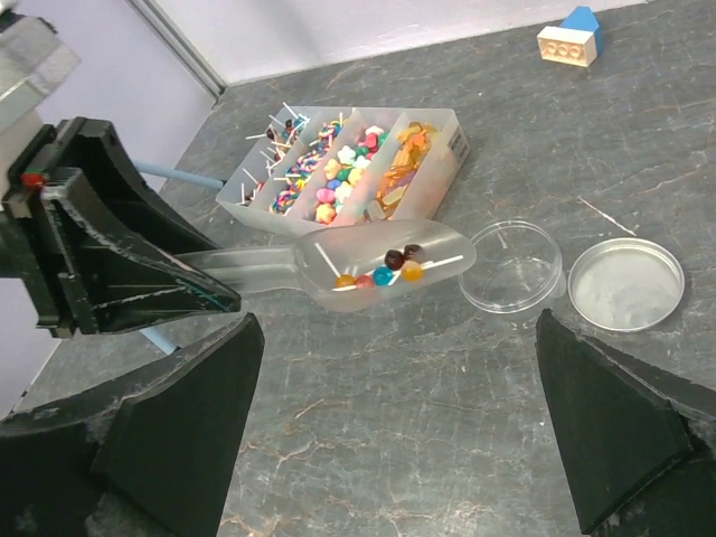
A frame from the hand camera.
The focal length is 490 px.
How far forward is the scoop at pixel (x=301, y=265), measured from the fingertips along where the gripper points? About 111 millimeters.
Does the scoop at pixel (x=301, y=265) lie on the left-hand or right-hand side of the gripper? Left.
